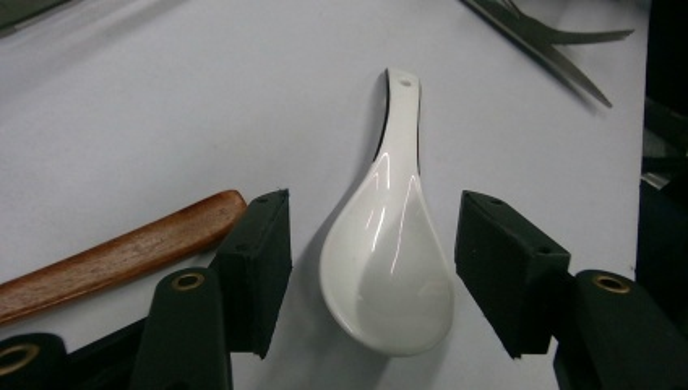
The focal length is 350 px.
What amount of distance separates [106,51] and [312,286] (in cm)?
13.1

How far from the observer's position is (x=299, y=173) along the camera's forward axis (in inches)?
5.34

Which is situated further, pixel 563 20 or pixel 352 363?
pixel 563 20

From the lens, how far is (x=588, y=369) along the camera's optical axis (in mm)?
56

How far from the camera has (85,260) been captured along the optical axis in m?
0.099

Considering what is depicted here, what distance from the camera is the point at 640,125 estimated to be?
195 mm

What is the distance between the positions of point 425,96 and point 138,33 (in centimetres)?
13.5

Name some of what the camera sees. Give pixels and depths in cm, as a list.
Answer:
- white spoon [390, 252]: 9.9 cm

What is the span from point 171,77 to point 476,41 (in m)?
0.166

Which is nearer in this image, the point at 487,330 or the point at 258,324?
the point at 258,324

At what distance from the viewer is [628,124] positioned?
0.193 metres

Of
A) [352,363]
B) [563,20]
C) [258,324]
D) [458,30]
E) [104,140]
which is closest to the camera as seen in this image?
[258,324]

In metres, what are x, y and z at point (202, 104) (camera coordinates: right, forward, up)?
(-0.057, 0.143, 0.036)

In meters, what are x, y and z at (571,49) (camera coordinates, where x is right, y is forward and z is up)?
(0.146, 0.221, 0.092)

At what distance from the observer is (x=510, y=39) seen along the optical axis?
213mm

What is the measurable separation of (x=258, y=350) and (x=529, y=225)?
0.064m

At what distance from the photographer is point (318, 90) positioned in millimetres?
160

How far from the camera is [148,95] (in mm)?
140
